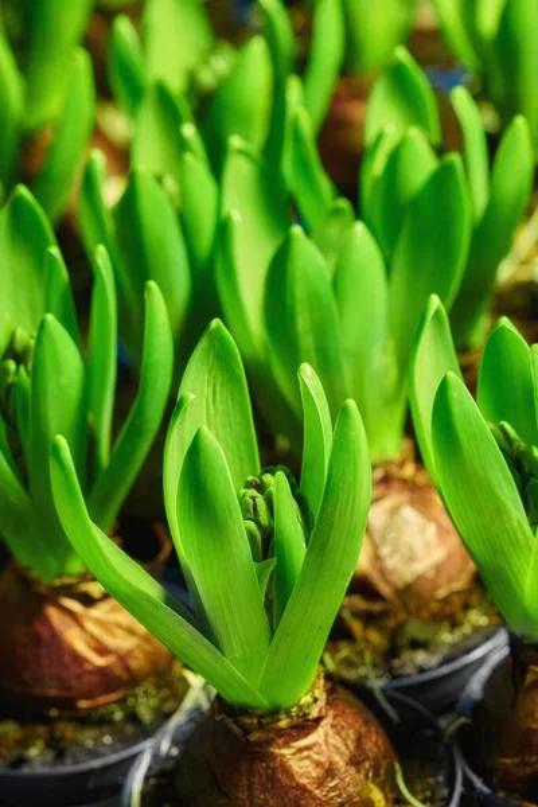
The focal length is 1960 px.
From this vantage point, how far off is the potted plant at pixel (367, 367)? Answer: 63.9 cm
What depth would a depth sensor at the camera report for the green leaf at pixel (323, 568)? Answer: 52.6 cm
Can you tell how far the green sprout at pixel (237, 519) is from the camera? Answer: 52.3 cm
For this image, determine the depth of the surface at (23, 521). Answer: 61.2 cm
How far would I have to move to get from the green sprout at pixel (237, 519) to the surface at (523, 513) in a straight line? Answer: 8.1 cm
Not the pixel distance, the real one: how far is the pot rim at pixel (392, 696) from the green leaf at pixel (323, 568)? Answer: 11.8 cm
